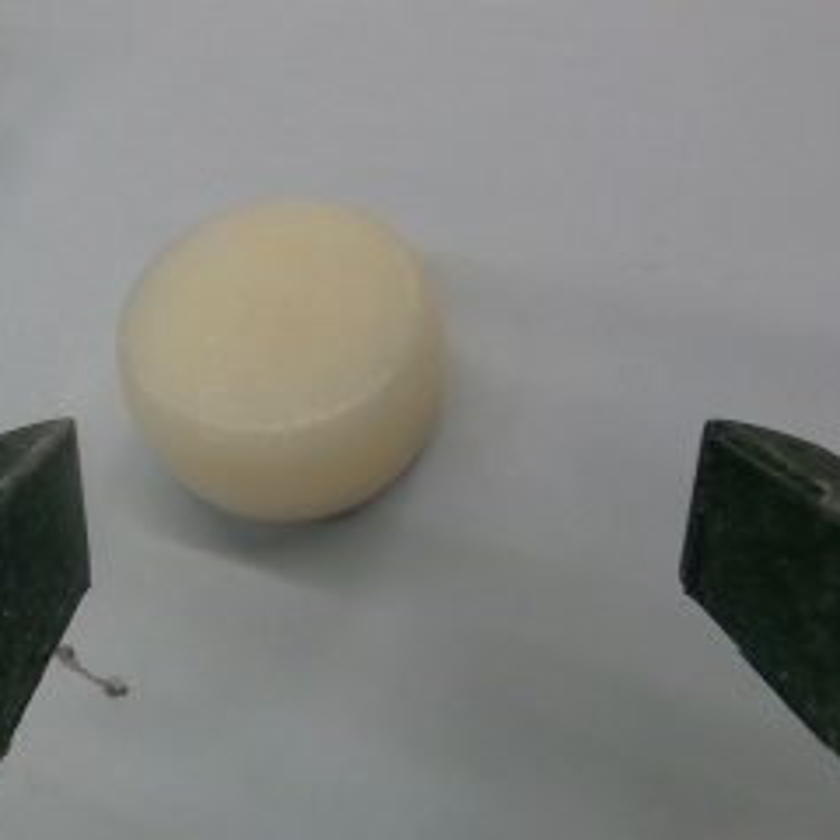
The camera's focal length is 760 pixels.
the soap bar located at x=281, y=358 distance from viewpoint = 5.5in
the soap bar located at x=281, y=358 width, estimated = 2.4in
